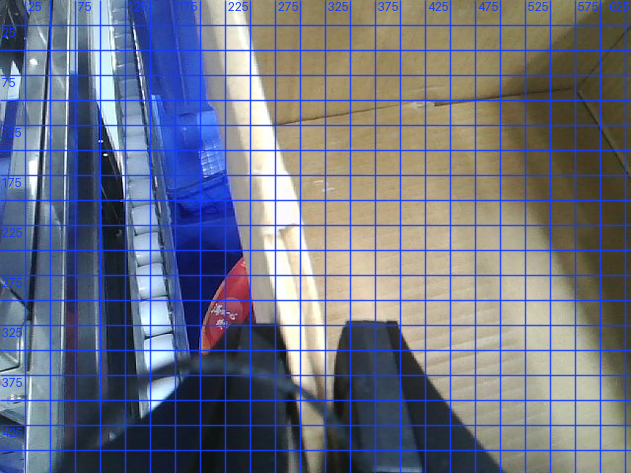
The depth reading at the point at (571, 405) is 29cm.
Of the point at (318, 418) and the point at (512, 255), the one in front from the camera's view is the point at (318, 418).
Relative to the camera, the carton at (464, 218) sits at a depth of 33cm.
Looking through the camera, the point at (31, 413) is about 35cm away.
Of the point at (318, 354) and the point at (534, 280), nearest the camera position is the point at (318, 354).
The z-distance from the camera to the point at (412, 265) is 31cm.
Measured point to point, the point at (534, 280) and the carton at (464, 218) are 6cm apart.
